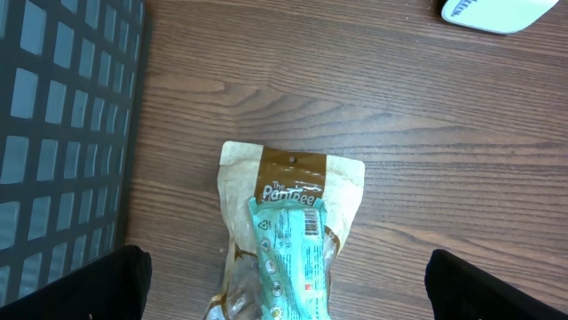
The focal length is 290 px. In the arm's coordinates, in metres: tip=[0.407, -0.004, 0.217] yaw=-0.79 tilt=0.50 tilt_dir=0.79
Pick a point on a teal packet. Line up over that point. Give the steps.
Teal packet: pixel (288, 222)
Spot straight below the gripper: (285, 203)
Gap right in the picture ≈ 0.004 m
Gap up in the picture ≈ -0.017 m
Picture right, in the arm's axes = (cos(yaw), sin(yaw)) = (cos(-0.79), sin(-0.79)) = (0.704, -0.710)
Picture up, in the arm's axes = (-sin(yaw), cos(yaw)) = (0.710, 0.704)
Move = gap right * picture right + gap up * picture up = 0.004 * (0.704, -0.710) + (-0.017) * (0.710, 0.704) = (-0.009, -0.015) m
New position = tip + move = (0.407, -0.004) + (-0.009, -0.015) = (0.398, -0.019) m
Distance to move = sqrt((-0.009)^2 + (-0.015)^2) = 0.017 m
Lined up already (within 0.02 m)? 0.017 < 0.02, so yes
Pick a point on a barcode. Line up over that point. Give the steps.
Barcode: pixel (311, 212)
Spot straight below the gripper: (285, 203)
Gap right in the picture ≈ 0.025 m
Gap up in the picture ≈ -0.008 m
Picture right, in the arm's axes = (cos(yaw), sin(yaw)) = (cos(-0.79), sin(-0.79)) = (0.704, -0.710)
Picture up, in the arm's axes = (-sin(yaw), cos(yaw)) = (0.710, 0.704)
Move = gap right * picture right + gap up * picture up = 0.025 * (0.704, -0.710) + (-0.008) * (0.710, 0.704) = (0.012, -0.023) m
New position = tip + move = (0.407, -0.004) + (0.012, -0.023) = (0.419, -0.027) m
Distance to move = sqrt(0.012^2 + (-0.023)^2) = 0.026 m
Lined up already (within 0.02 m)? 0.026 >= 0.02, so no
